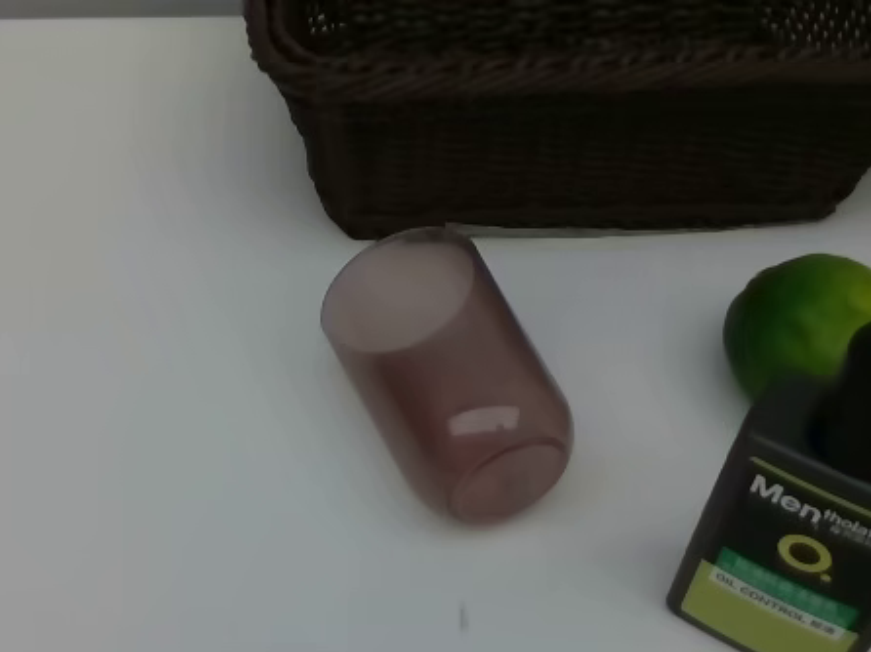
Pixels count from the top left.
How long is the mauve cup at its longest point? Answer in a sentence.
From one end to the other, the mauve cup is roughly 113 mm.
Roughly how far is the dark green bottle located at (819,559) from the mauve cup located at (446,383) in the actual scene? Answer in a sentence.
distance from the dark green bottle to the mauve cup is roughly 132 mm
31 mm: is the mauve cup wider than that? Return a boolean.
true
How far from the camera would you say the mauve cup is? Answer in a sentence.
The depth of the mauve cup is 408 mm.
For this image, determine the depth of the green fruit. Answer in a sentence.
From the lens, the green fruit is about 441 mm away.
